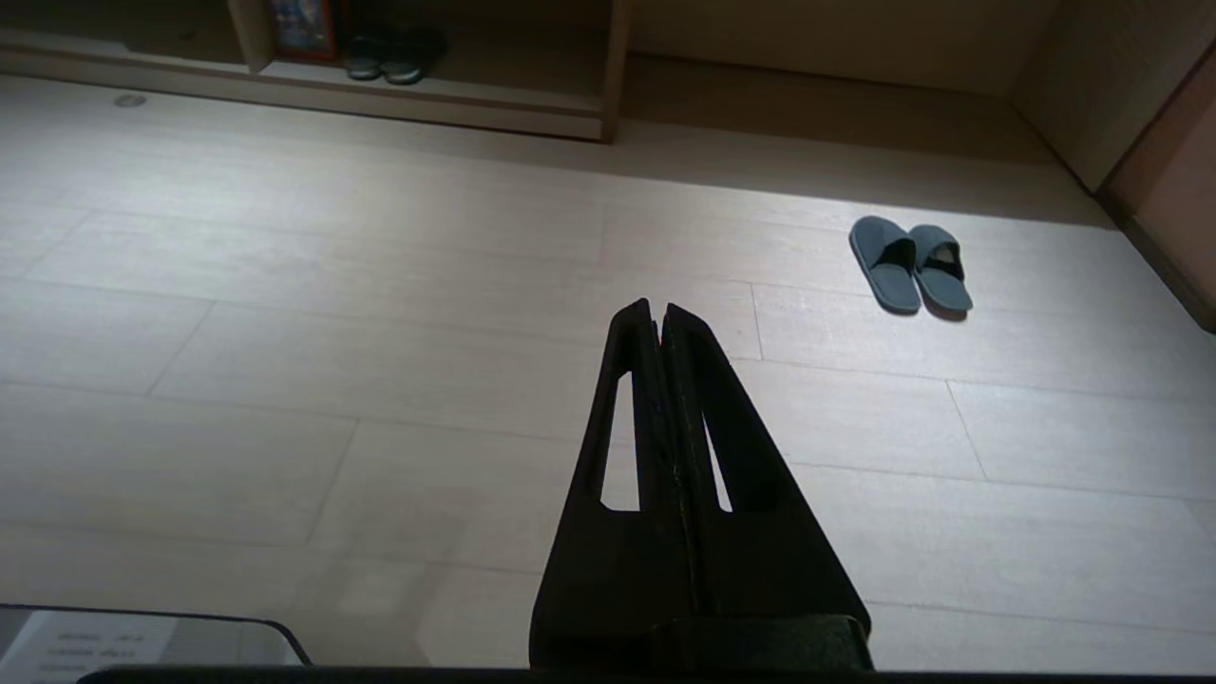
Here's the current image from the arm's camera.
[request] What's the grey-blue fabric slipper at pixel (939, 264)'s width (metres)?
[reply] Approx. 0.09m
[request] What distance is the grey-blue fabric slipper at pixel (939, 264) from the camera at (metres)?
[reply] Approx. 1.20m
